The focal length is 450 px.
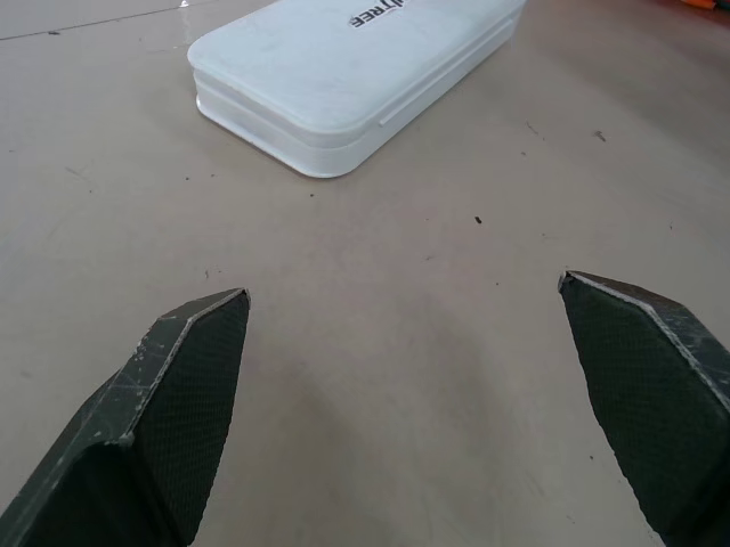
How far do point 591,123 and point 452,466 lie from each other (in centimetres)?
19.5

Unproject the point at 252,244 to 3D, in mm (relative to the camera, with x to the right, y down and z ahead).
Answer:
(-40, -11, 161)

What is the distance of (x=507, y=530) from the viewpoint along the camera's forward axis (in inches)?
4.47

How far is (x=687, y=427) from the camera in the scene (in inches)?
2.42

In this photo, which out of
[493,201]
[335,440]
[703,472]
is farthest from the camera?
[493,201]

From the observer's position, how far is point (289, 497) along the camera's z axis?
0.107 meters

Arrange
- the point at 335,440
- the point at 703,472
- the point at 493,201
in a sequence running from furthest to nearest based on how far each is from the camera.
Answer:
the point at 493,201 → the point at 335,440 → the point at 703,472

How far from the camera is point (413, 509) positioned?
0.114 metres

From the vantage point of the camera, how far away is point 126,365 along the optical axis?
0.065 metres

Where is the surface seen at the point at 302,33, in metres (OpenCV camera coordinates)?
(-0.029, -0.112, 0.207)

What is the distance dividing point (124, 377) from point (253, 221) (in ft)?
0.365

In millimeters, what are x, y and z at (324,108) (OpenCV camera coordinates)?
(-16, -66, 179)

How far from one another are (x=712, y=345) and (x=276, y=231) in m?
0.134

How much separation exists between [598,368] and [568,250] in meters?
0.103

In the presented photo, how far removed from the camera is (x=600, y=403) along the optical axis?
0.274 feet

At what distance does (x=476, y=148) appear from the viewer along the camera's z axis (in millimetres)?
209

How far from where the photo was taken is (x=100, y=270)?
0.147m

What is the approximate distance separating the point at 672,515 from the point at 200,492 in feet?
0.231

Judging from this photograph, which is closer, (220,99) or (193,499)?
(193,499)

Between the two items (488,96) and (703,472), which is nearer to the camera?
(703,472)

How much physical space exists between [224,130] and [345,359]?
0.122m

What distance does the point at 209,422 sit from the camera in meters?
0.075

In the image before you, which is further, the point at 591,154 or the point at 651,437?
the point at 591,154
